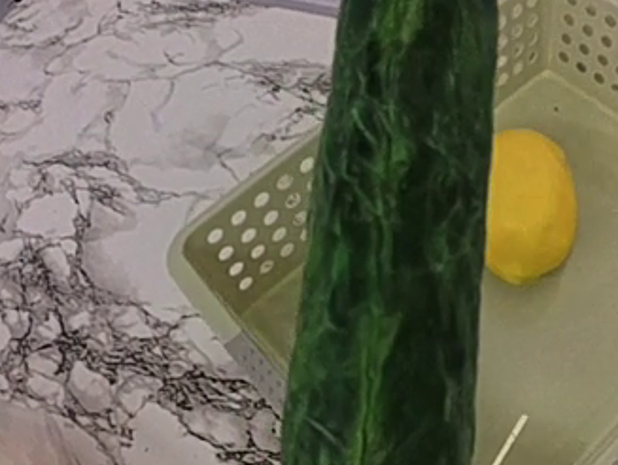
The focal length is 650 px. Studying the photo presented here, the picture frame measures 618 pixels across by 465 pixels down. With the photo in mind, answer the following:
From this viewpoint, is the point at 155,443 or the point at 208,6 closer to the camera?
the point at 155,443

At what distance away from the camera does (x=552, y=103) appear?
1.331 ft

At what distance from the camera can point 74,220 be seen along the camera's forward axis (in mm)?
448

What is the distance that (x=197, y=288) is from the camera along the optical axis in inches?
11.51

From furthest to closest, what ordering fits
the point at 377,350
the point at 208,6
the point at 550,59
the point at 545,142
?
the point at 208,6 → the point at 550,59 → the point at 545,142 → the point at 377,350

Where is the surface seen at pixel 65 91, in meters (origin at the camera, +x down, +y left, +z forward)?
(-0.122, 0.211, 0.530)

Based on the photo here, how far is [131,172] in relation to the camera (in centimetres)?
45.8

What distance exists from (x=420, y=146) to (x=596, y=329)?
282 mm

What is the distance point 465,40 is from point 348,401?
53 mm

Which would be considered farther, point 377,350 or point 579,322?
point 579,322

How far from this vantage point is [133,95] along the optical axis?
504 mm

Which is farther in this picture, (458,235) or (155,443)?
(155,443)

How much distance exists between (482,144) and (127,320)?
340 mm

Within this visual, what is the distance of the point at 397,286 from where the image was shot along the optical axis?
77 mm

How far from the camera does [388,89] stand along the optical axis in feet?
0.278

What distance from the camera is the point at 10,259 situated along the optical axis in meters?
0.443

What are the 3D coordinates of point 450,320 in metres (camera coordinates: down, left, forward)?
(0.011, -0.017, 0.078)

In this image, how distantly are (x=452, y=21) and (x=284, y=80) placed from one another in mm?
395

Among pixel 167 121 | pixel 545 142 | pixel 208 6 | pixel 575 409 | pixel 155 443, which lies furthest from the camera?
pixel 208 6

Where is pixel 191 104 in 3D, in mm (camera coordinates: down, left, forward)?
(-96, 89, 482)

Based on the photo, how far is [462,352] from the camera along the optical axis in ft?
0.254

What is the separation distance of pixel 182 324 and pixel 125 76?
0.243 m

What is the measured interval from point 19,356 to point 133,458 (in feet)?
0.379
